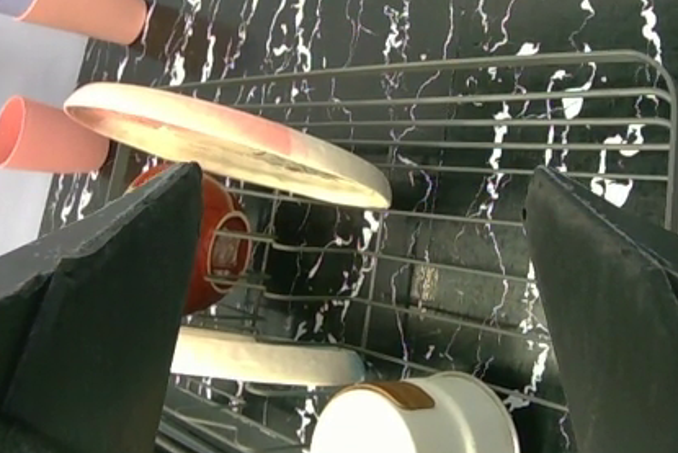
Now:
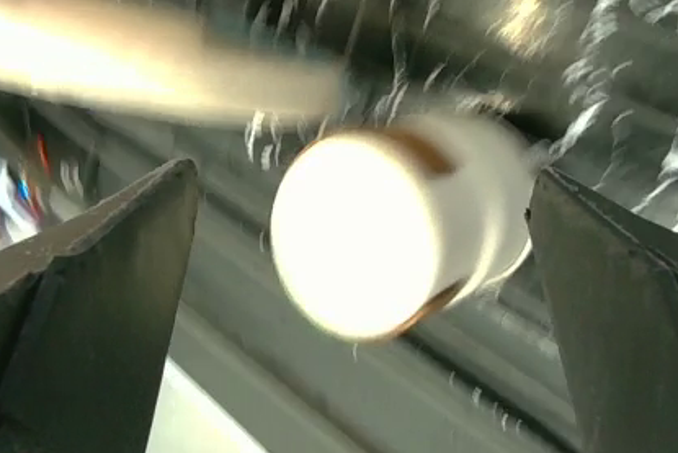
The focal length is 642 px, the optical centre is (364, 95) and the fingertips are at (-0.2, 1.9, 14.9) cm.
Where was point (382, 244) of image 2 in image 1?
out of view
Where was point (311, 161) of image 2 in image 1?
[332, 413]
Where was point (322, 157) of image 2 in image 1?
[340, 409]
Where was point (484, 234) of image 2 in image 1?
out of view
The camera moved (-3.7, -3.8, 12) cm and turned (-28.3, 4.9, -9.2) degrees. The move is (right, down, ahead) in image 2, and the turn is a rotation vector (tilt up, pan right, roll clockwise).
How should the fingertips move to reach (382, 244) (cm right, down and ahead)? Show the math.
Same point in image 1: out of view, so can't triangulate
Depth ~ 20.2 cm
Right of the camera = (x - centre x) * depth / focal length = (382 - 364) * 20.2 / 642 = 0.6 cm
Down from the camera = (y - centre y) * depth / focal length = (244 - 95) * 20.2 / 642 = 4.7 cm
From the fingertips = (right, down, depth) - fingertips = (0.6, 4.7, 20.2) - (-0.2, 1.9, 14.9) = (0.8, 2.8, 5.3) cm
Between the fingers? no
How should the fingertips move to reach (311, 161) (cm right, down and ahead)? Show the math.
Same point in image 1: (332, 413)
Lens distortion: small
Without the rotation = (332, 413) rotated by (28.3, -4.9, 9.2) degrees = (260, 63)
Parallax in y = 63 - 161 = -98 px
Pixels from centre = 63 - 95 = -32 px
Depth = (focal length * move down - pixels from centre * move ahead) / parallax = (642 * (-3.8) - (-32) * 12) / (-98) = (-2439.6 - (-384)) / (-98) = -2055.6 / (-98) = 21.0 cm
Right of the camera = (x - centre x) * depth / focal length = (311 - 364) * 21.0 / 642 = -1.7 cm
Down from the camera = (y - centre y) * depth / focal length = (161 - 95) * 21.0 / 642 = 2.2 cm
From the fingertips = (right, down, depth) - fingertips = (-1.7, 2.2, 21.0) - (-0.2, 1.9, 14.9) = (-1.5, 0.3, 6.1) cm
Between the fingers? no
